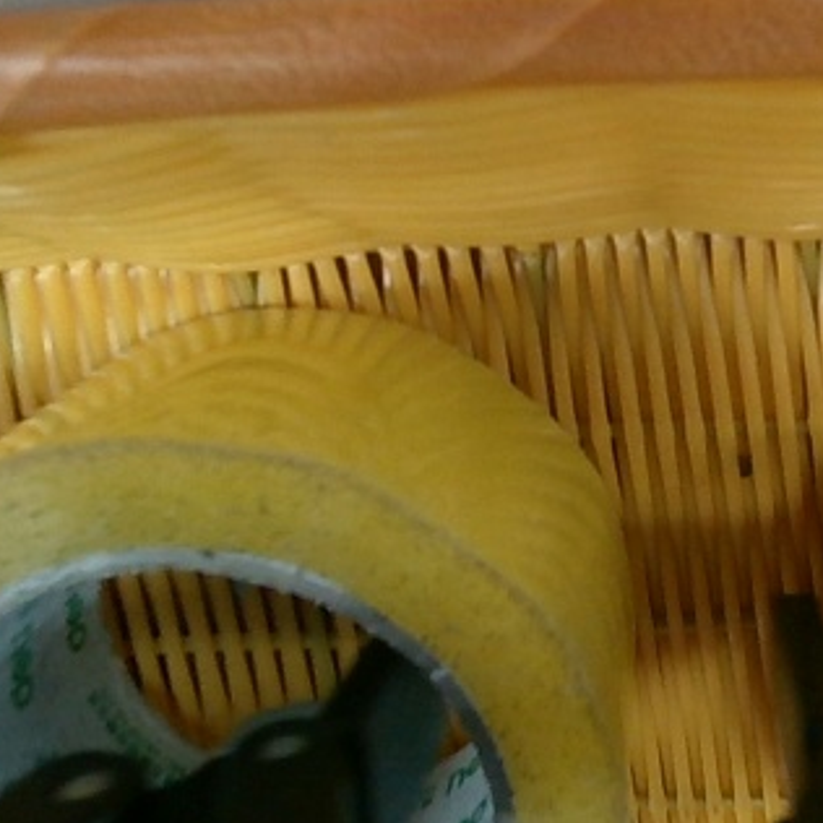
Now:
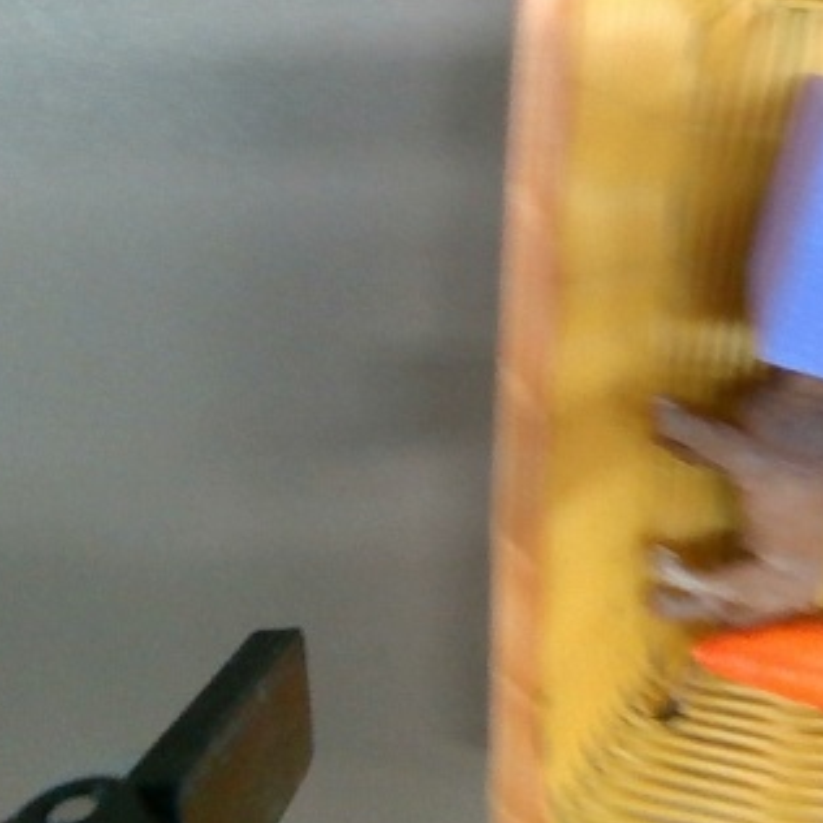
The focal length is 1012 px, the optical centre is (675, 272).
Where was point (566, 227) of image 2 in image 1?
out of view
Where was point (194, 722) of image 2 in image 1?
on the gripper
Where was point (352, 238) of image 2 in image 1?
out of view
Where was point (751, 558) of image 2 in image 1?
out of view
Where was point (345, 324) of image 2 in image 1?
out of view
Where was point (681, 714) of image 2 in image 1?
out of view
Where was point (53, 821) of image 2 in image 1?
on the gripper
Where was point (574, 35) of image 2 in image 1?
out of view
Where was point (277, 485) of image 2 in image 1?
out of view
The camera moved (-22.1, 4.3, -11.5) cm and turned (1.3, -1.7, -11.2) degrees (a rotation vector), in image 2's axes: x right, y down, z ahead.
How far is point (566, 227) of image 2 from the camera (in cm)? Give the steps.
In image 1: out of view, so can't triangulate
Estimated depth ≈ 24.1 cm
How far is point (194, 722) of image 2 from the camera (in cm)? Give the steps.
In image 1: it moves with the camera, so can't triangulate
Estimated depth ≈ 12.0 cm
